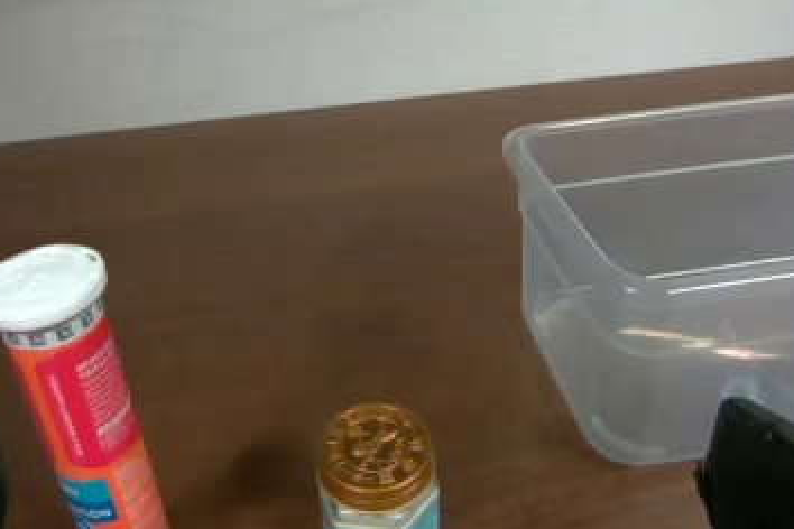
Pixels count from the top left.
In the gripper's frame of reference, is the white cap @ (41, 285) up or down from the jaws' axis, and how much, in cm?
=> down: 3.9
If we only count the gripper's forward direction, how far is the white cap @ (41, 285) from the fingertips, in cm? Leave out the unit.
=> 9.4
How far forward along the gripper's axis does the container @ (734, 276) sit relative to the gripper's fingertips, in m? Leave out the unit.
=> 0.139
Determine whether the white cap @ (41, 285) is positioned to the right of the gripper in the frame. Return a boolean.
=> false
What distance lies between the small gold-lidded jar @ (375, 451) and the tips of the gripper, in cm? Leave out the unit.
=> 15.9
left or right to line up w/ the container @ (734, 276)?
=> right
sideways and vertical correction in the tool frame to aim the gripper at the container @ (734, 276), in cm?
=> right: 12.9, down: 6.5
